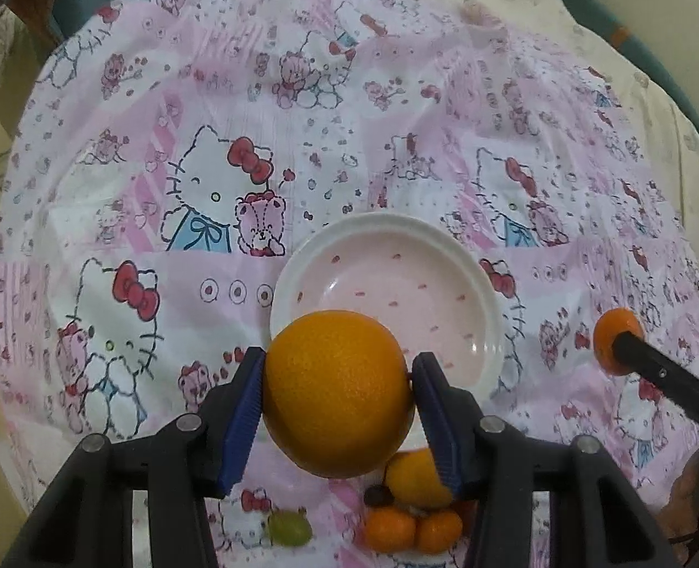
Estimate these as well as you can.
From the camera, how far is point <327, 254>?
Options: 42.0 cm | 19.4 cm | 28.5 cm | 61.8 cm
28.5 cm

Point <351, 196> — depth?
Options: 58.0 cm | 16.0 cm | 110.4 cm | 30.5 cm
30.5 cm

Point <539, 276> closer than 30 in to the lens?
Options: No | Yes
Yes

